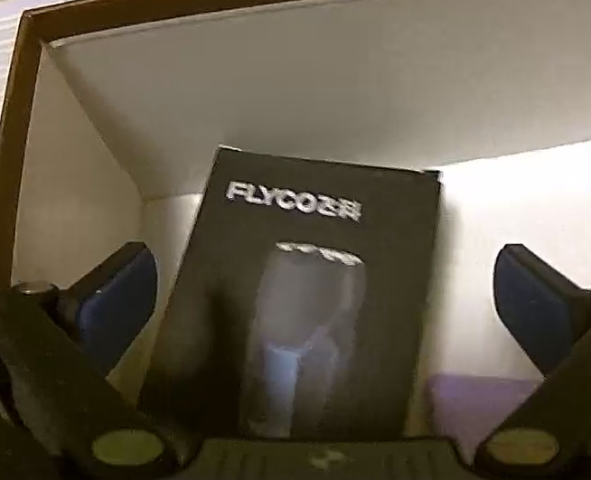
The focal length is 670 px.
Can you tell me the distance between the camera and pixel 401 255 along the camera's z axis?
0.213 metres

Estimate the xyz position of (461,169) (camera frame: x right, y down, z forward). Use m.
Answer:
(0.067, -0.028, 0.267)

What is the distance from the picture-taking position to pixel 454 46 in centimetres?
19.8

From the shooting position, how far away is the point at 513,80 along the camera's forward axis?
0.217m

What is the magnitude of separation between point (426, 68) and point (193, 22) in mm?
76

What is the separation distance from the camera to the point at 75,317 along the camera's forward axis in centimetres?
11.4

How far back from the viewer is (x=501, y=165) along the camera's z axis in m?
0.266

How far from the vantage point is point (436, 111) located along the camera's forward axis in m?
0.231

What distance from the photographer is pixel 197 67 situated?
0.198 m

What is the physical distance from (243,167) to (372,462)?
17.2 centimetres

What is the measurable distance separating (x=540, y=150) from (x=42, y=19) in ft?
0.650

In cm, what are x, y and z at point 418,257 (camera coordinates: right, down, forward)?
(3.9, 0.6, 21.2)

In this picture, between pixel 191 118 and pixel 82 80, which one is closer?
pixel 82 80

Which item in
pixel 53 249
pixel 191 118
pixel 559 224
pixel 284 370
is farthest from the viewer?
pixel 559 224

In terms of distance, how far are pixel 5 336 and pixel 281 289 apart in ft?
0.412

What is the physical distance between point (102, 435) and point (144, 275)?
0.246 feet

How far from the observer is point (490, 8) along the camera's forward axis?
0.601 feet

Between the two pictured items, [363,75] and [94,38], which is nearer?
[94,38]

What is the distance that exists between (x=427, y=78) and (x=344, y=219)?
53mm

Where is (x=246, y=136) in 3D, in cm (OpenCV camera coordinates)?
(-1.7, -3.6, 23.4)

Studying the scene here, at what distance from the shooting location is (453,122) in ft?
0.781

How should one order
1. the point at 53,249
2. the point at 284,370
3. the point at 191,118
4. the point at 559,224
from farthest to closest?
the point at 559,224 > the point at 191,118 > the point at 284,370 > the point at 53,249

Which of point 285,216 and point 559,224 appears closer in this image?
point 285,216
